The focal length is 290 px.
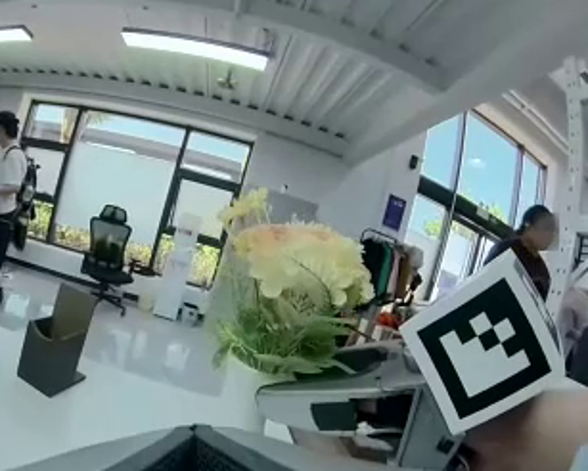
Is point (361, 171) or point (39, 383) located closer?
point (39, 383)

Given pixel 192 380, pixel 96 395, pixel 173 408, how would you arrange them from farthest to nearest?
1. pixel 192 380
2. pixel 173 408
3. pixel 96 395

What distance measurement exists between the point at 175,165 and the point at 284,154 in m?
1.441

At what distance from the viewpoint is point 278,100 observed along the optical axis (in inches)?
136.92

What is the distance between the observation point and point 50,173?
301.4 cm

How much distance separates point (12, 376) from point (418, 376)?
51.1cm

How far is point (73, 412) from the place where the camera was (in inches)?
10.50

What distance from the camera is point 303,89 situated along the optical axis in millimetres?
3140

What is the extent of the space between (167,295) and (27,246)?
2.092 meters

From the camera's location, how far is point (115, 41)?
7.941 ft

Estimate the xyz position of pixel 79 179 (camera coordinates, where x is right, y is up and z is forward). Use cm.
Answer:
(-277.6, 89.2, 317.8)

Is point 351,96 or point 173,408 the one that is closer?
point 173,408

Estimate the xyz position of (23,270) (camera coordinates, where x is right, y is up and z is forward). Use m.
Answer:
(-3.308, -0.327, 2.541)

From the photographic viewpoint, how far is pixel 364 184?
4160 mm

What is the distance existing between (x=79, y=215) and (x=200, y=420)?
12.663 ft

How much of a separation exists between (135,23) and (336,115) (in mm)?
2387

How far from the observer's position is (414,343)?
0.149 meters

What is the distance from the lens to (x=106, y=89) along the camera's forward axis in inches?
125.63

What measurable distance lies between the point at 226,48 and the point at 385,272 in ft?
9.348

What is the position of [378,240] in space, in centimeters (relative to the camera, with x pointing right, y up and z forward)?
(110.5, -4.9, 399.5)

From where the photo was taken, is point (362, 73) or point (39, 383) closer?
point (39, 383)

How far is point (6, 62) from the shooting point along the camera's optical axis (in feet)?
8.065

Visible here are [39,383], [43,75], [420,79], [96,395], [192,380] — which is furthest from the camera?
[43,75]
